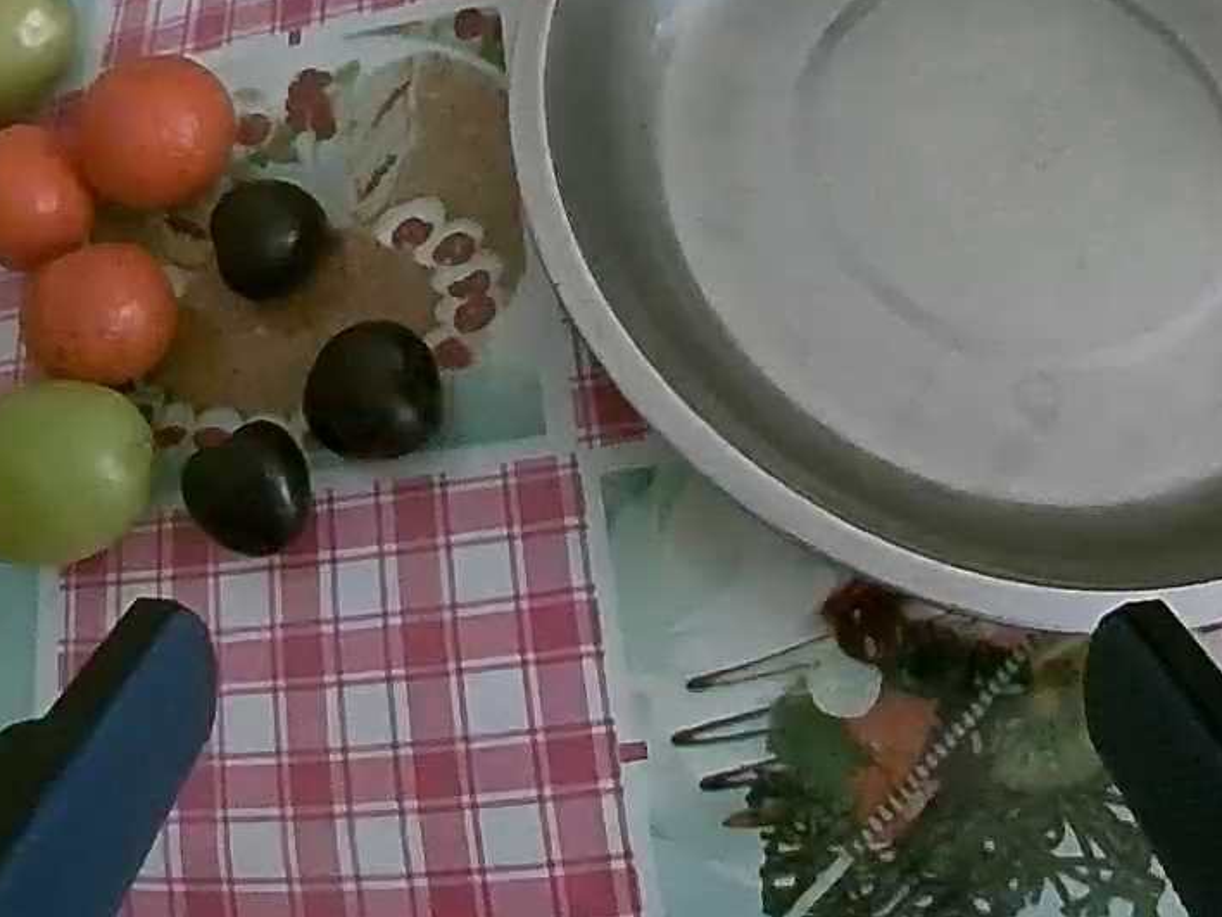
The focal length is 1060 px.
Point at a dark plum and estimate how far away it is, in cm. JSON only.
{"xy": [247, 484], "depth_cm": 19.1}
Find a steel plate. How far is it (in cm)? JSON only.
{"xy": [1012, 177], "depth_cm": 22.7}
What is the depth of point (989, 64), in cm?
24.0
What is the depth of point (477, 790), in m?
0.180
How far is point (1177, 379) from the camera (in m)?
0.204
